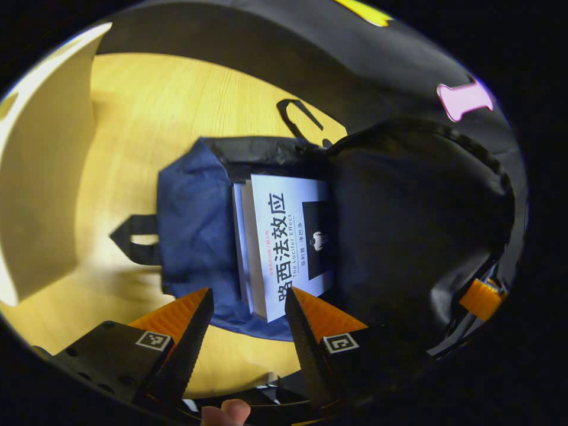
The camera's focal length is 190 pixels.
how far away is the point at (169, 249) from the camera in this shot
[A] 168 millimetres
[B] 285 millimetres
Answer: A
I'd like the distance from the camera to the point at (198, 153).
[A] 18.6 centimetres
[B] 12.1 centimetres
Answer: A
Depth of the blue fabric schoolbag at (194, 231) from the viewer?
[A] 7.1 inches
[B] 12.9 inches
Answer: A
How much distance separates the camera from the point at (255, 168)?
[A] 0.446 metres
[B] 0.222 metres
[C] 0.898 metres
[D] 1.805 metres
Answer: B
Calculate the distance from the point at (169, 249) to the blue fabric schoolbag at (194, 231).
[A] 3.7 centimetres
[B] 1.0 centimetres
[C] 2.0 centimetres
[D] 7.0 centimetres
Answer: A
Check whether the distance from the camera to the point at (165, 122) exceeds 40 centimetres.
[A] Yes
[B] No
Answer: B
